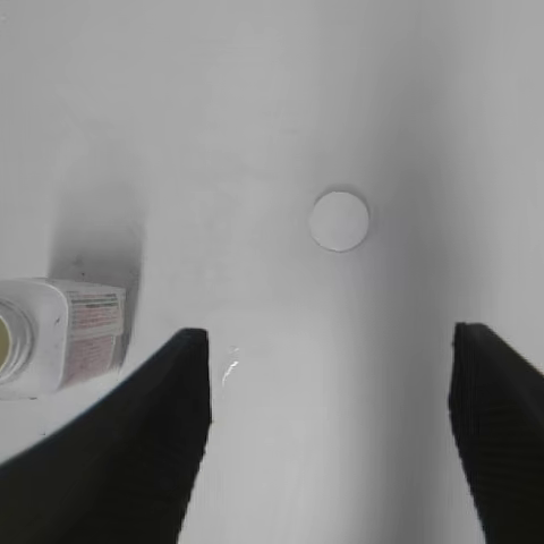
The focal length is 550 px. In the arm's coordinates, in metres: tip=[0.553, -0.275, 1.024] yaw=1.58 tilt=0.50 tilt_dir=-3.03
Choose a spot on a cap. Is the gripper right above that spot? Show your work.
Cap: pixel (341, 221)
Where the gripper would land: (347, 315)
Gap right in the picture ≈ -0.002 m
Gap up in the picture ≈ 0.061 m
Picture right, in the arm's axes = (cos(yaw), sin(yaw)) = (cos(1.58), sin(1.58)) = (-0.009, 1.000)
Picture up, in the arm's axes = (-sin(yaw), cos(yaw)) = (-1.000, -0.009)
Move = gap right × picture right + gap up × picture up = -0.002 × (-0.009, 1.000) + 0.061 × (-1.000, -0.009) = (-0.061, -0.003) m
New position = tip + move = (0.553, -0.275) + (-0.061, -0.003) = (0.492, -0.278) m
Length of the move = √((-0.061)² + (-0.003)²) = 0.061 m
Lined up (within 0.02 m)? 0.061 ≥ 0.02, so no
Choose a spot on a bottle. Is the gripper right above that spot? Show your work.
Bottle: pixel (52, 338)
Where the gripper would land: (347, 315)
Gap right in the picture ≈ -0.138 m
Gap up in the picture ≈ -0.005 m
Picture right, in the arm's axes = (cos(yaw), sin(yaw)) = (cos(1.58), sin(1.58)) = (-0.009, 1.000)
Picture up, in the arm's axes = (-sin(yaw), cos(yaw)) = (-1.000, -0.009)
Move = gap right × picture right + gap up × picture up = -0.138 × (-0.009, 1.000) + (-0.005) × (-1.000, -0.009) = (0.006, -0.138) m
New position = tip + move = (0.553, -0.275) + (0.006, -0.138) = (0.559, -0.413) m
Length of the move = √(0.006² + (-0.138)²) = 0.138 m
Lined up (within 0.02 m)? 0.138 ≥ 0.02, so no
